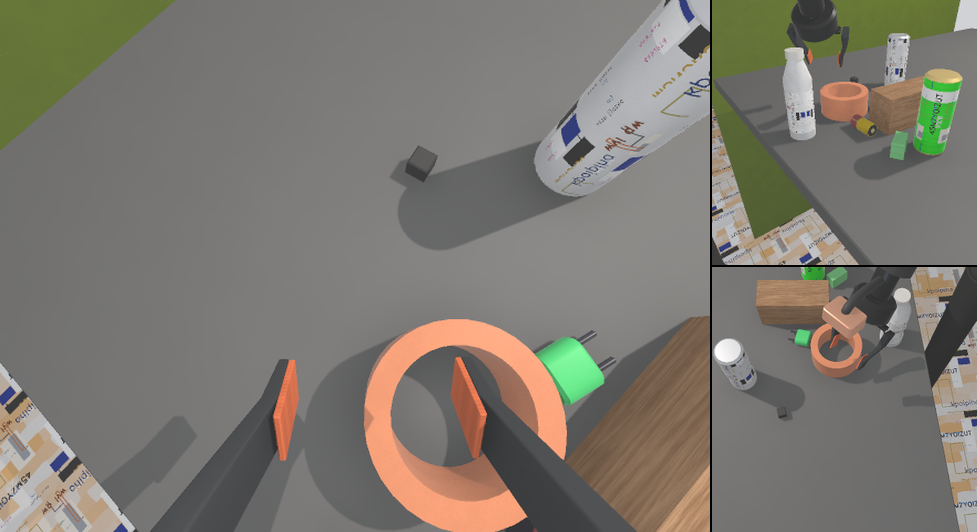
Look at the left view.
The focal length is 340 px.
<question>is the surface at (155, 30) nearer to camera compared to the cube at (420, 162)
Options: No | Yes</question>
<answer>No</answer>
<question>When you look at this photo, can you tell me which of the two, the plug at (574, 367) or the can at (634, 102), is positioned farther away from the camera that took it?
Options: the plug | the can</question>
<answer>the plug</answer>
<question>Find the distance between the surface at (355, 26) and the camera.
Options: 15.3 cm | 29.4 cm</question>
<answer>29.4 cm</answer>
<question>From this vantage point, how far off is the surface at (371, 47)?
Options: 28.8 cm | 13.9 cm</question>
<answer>28.8 cm</answer>
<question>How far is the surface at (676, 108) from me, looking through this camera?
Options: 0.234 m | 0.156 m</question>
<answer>0.156 m</answer>
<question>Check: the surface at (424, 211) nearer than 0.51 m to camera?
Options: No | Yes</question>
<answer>Yes</answer>
